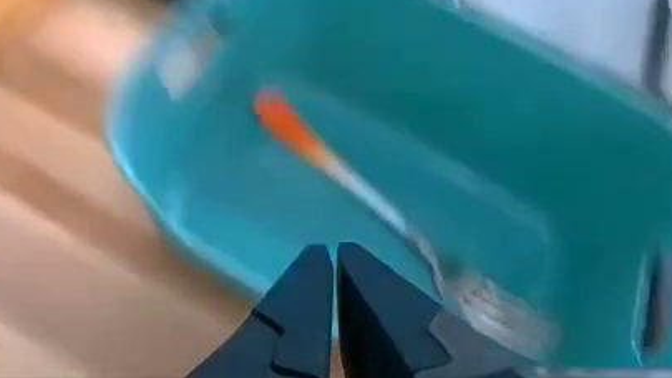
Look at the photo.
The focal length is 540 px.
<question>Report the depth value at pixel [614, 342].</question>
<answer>About 21.0 centimeters from the camera.</answer>
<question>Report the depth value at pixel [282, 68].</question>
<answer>About 27.5 centimeters from the camera.</answer>
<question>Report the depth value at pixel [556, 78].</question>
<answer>About 23.9 centimeters from the camera.</answer>
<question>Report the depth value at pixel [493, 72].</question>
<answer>About 24.7 centimeters from the camera.</answer>
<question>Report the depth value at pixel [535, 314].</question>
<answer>About 25.2 centimeters from the camera.</answer>
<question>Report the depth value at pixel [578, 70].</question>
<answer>About 23.6 centimeters from the camera.</answer>
